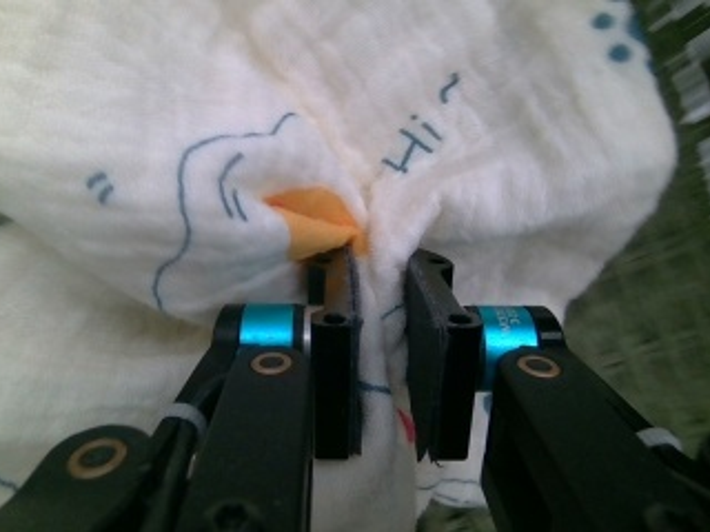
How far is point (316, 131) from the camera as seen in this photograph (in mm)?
99

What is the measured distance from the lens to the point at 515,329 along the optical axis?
0.266ft

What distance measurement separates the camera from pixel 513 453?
2.75 inches

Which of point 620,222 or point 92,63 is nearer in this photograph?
point 92,63

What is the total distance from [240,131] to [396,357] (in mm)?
55

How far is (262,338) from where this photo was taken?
0.080 m

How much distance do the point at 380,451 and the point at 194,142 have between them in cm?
6.8

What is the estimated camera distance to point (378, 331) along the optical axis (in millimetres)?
99

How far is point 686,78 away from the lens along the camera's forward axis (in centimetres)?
12.3

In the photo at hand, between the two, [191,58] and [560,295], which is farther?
[560,295]

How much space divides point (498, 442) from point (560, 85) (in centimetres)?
7.6

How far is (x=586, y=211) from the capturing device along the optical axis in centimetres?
10.5

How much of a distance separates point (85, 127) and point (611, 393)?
0.096 m

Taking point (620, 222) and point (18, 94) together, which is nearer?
point (18, 94)

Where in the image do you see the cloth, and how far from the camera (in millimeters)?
[191, 123], 91 millimeters

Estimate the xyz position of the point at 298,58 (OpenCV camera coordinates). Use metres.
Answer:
(-0.012, -0.044, 0.102)

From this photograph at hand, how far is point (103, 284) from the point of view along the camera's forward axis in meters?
0.092

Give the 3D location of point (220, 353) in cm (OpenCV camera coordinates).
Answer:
(-2.2, 1.4, 7.7)
